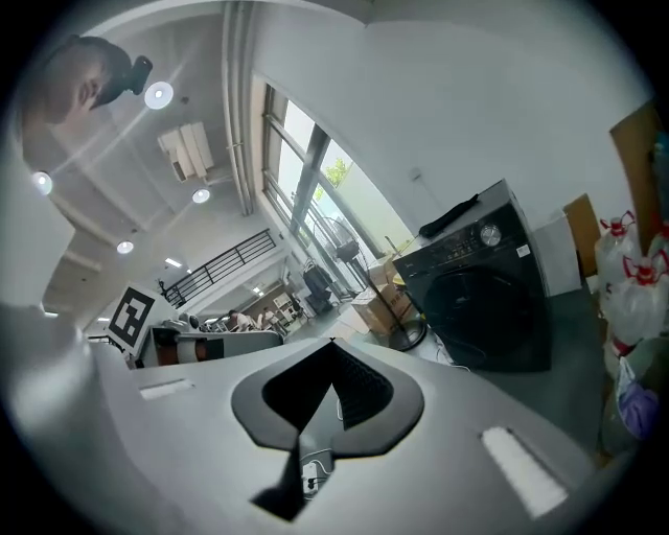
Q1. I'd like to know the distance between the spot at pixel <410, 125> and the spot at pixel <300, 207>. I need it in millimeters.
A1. About 2595 mm, straight-line.

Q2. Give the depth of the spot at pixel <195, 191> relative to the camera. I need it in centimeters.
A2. Depth: 287.7 cm.

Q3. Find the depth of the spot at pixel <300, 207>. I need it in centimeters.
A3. Estimated at 312.5 cm.

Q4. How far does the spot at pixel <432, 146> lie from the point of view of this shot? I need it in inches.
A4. Somewhere near 33.1 in.

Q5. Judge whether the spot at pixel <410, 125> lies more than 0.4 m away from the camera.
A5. Yes

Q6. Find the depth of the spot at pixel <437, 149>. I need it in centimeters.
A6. Estimated at 82.9 cm.

